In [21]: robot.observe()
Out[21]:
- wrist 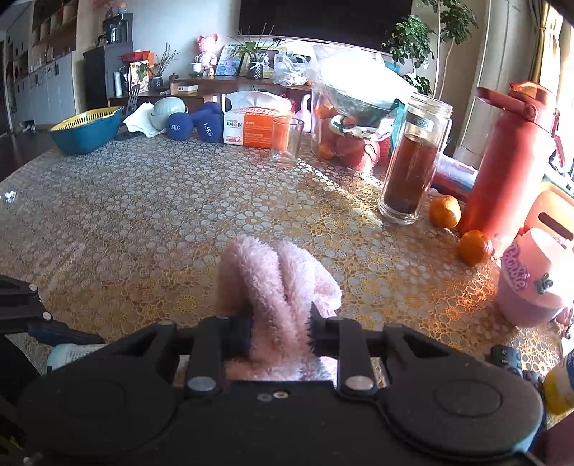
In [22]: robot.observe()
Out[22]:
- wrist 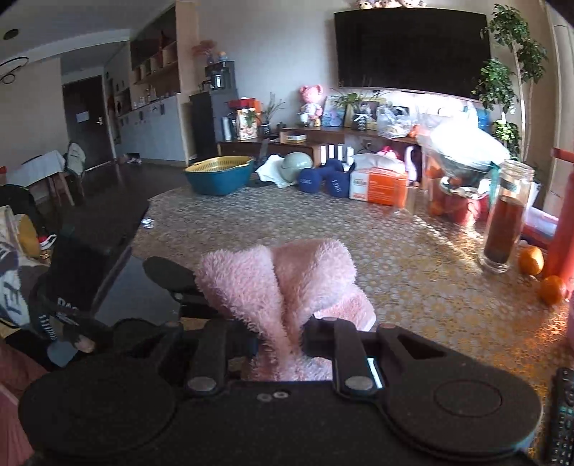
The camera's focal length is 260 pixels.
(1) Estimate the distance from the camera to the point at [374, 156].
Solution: 56.3 centimeters
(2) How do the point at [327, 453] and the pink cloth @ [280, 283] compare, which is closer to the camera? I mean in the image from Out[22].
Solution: The point at [327, 453]
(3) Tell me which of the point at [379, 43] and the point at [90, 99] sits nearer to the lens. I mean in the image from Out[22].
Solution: The point at [379, 43]
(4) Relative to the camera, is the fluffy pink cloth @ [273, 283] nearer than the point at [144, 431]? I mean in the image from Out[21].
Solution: No
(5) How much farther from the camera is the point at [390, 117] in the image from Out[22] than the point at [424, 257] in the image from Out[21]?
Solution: 113.5 centimeters
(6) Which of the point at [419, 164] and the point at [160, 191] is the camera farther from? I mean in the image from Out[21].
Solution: The point at [160, 191]
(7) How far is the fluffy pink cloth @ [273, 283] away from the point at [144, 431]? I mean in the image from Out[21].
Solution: 7.9 centimeters
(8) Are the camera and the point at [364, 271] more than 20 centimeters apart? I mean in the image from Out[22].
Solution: Yes
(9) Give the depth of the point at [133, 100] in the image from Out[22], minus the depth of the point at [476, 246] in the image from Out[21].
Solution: 324.2 centimeters
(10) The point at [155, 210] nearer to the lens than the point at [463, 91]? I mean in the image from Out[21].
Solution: Yes
